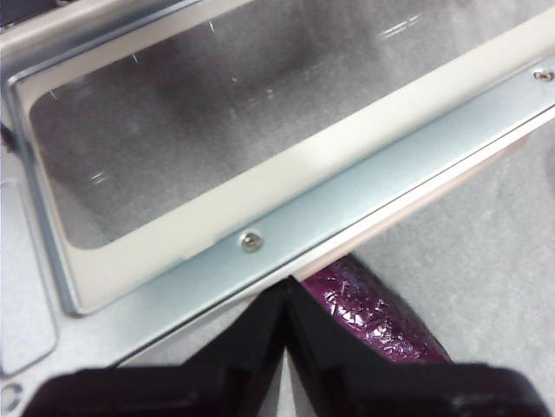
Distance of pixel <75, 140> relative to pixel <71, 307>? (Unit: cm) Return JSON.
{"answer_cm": 13.2}
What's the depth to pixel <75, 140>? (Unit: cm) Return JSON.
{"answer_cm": 22.1}
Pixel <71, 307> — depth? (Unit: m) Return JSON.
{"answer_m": 0.120}
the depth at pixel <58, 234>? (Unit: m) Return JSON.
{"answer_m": 0.137}
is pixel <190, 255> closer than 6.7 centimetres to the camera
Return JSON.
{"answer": false}
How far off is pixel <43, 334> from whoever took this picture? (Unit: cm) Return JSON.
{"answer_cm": 11.5}
